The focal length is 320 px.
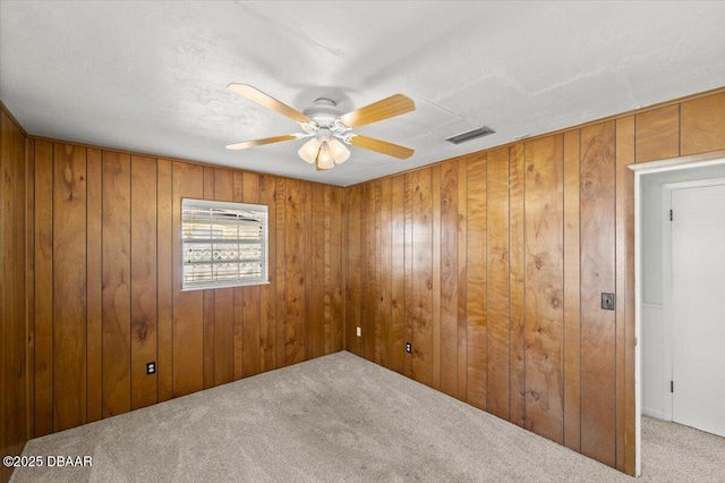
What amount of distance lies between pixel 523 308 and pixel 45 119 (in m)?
3.86

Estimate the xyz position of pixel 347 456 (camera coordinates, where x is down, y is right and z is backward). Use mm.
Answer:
(1563, -111, -2297)

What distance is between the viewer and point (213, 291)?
3457 mm

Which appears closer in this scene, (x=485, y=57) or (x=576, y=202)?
(x=485, y=57)

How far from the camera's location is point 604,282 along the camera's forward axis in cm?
222

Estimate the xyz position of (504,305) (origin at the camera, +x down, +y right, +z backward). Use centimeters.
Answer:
(56, 125, -278)

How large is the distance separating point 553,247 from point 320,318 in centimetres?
299

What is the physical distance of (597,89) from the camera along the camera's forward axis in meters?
1.78

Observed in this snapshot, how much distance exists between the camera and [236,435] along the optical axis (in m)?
2.53

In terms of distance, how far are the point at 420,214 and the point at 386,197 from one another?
0.60 meters

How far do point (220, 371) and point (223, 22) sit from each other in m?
3.38

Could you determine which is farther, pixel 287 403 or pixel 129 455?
pixel 287 403

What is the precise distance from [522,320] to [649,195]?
1.67m

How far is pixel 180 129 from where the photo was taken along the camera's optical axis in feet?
7.82

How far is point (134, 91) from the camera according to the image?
5.88 feet

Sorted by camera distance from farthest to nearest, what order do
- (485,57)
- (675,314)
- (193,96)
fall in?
(675,314) > (193,96) > (485,57)

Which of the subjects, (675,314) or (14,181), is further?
(675,314)

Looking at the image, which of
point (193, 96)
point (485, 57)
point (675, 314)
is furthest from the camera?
point (675, 314)

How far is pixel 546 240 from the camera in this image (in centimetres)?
252

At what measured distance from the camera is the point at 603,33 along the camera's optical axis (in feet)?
4.29

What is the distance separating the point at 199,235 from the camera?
11.1 feet

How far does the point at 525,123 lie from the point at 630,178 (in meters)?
0.78

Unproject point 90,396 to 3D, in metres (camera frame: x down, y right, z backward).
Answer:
(1.35, -2.38, -2.75)
